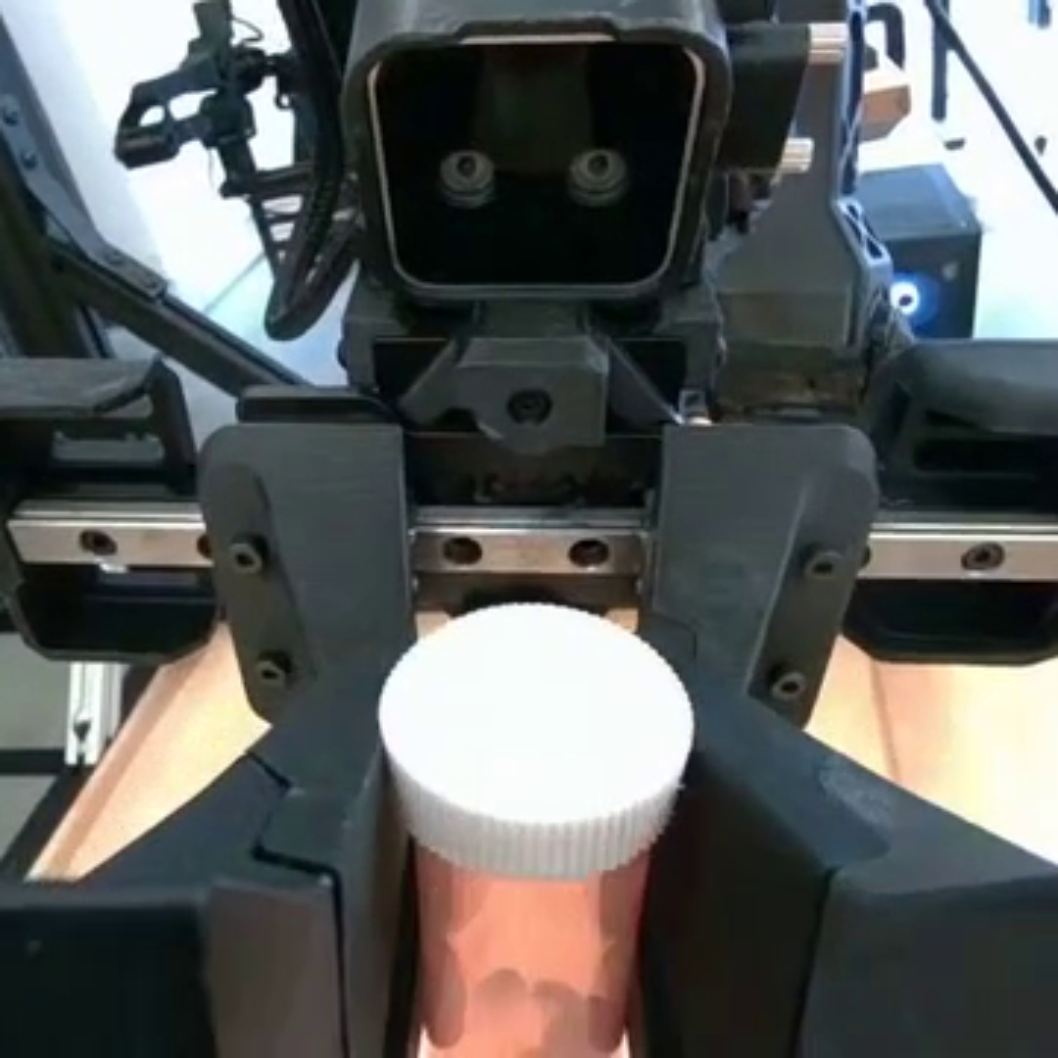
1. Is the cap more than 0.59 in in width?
Yes
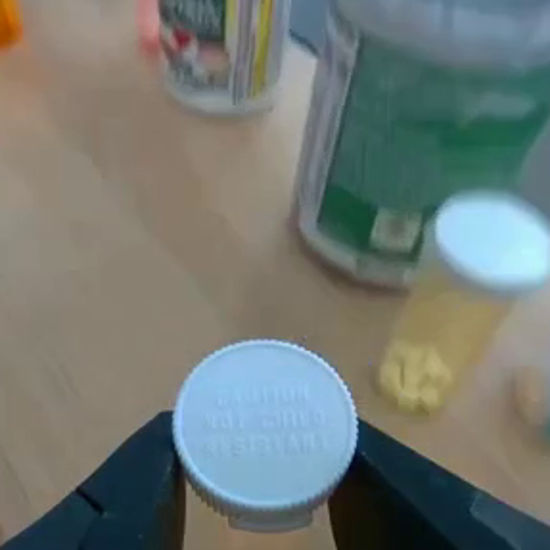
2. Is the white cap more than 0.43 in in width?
Yes
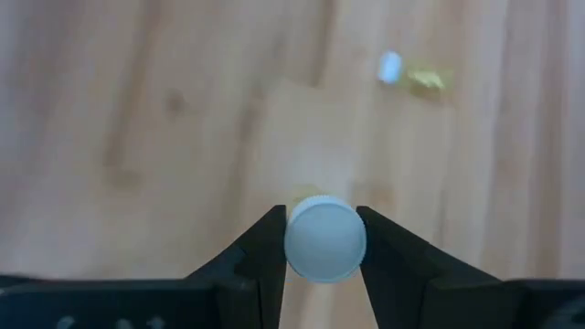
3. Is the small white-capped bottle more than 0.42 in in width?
Yes
